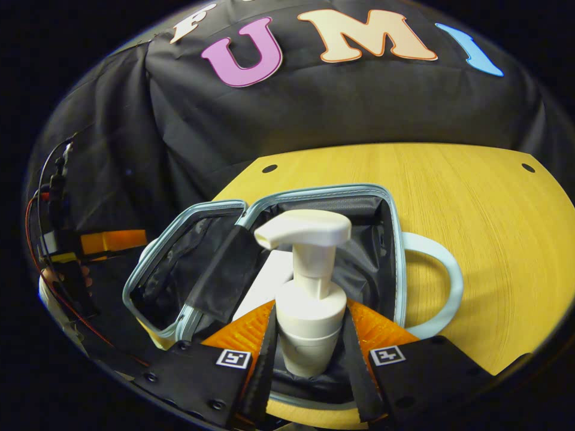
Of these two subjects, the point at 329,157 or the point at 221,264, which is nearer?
the point at 221,264

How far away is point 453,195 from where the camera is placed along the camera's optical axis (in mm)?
292

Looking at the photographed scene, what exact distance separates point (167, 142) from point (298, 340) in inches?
38.69

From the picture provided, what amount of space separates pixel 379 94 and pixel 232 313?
708 mm

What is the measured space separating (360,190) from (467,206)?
0.25 meters

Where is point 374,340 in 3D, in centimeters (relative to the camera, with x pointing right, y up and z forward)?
(4.3, -7.4, 7.1)

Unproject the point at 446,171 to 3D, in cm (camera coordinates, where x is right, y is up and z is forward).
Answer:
(40.7, 13.6, 35.7)

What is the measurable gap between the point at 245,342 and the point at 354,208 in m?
0.26

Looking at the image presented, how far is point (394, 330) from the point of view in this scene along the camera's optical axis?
7.6cm

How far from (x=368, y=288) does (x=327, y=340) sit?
143 mm

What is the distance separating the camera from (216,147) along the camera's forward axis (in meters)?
0.73

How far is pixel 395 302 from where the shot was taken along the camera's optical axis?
0.476 feet

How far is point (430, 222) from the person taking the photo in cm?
27.1

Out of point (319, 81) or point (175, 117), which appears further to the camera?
point (175, 117)

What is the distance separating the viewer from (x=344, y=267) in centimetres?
25.0

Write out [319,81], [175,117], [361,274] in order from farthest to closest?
[175,117], [319,81], [361,274]

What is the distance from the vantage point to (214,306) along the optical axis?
0.725ft

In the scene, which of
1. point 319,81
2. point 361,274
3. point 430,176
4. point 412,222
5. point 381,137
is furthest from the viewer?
point 381,137

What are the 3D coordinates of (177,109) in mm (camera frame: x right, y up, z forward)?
(-488, 514, 595)

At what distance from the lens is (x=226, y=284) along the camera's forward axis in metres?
0.25

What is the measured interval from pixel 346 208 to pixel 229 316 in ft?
0.85

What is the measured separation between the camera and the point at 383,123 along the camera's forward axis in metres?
0.49

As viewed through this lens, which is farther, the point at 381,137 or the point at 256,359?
the point at 381,137
